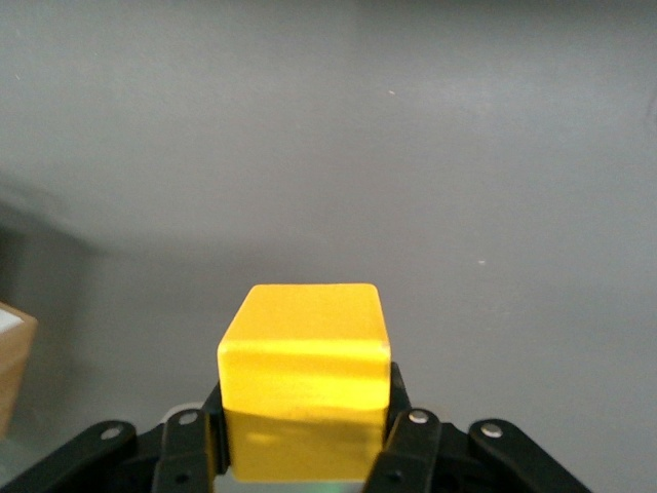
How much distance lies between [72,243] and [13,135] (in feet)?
0.560

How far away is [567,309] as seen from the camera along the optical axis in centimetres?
55.5

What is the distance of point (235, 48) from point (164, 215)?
24.9 cm

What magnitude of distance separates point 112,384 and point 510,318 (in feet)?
2.110

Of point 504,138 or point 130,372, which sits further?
point 130,372

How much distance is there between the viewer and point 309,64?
0.502 metres

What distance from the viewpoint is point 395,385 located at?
0.445 ft

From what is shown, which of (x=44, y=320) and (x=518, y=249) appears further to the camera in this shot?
(x=44, y=320)

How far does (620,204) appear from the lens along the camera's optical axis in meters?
0.512

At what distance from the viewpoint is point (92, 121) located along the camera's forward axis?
0.548 meters

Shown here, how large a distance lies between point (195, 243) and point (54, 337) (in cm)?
30.5

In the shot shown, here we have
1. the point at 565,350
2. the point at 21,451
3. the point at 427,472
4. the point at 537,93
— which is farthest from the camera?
the point at 21,451

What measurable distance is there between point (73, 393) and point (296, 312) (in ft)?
2.365

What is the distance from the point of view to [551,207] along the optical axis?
0.521m

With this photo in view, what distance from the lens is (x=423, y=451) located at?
0.097m

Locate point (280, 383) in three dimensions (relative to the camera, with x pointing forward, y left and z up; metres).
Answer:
(0.117, 0.015, -0.040)

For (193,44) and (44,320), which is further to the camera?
(44,320)

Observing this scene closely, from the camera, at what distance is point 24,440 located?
708mm

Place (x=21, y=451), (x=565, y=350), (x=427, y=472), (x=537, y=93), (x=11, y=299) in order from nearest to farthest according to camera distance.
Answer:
(x=427, y=472) → (x=537, y=93) → (x=565, y=350) → (x=11, y=299) → (x=21, y=451)

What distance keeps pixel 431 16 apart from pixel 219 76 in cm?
27.6

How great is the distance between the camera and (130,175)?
563 millimetres

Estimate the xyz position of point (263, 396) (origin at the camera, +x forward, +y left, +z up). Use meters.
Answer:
(0.118, 0.020, -0.044)

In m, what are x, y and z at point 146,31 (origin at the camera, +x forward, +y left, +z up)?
(0.510, 0.240, 0.281)
